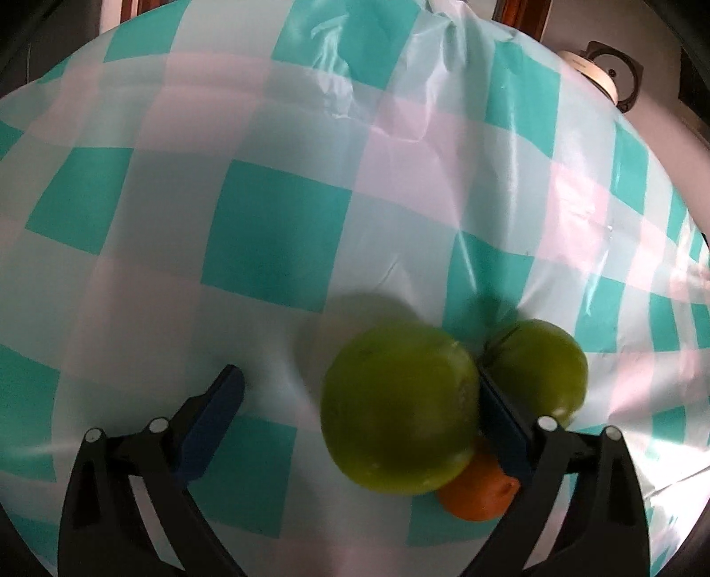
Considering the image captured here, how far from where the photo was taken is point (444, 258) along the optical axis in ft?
0.425

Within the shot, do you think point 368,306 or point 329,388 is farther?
point 368,306

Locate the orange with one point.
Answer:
(479, 497)

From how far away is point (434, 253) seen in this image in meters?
0.128

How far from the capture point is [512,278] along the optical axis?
0.434 feet

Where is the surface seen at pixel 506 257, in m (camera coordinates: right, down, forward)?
(0.081, -0.019, 0.128)

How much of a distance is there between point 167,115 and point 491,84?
0.151 meters

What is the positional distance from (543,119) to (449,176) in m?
0.065

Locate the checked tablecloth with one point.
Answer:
(275,231)

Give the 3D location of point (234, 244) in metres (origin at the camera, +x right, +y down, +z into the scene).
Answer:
(-0.051, -0.021, 0.107)

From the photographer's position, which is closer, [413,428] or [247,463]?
[413,428]

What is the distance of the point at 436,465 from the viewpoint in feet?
0.234

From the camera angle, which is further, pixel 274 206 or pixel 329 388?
pixel 274 206

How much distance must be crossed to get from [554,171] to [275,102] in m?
0.144

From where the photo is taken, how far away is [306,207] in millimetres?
112

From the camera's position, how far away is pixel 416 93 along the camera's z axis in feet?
0.320

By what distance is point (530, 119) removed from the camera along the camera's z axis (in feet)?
0.308

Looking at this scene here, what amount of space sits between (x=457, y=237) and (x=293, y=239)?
0.079m

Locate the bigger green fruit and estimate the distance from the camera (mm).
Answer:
(400, 409), 73 mm

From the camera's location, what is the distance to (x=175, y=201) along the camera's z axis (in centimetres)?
9.7
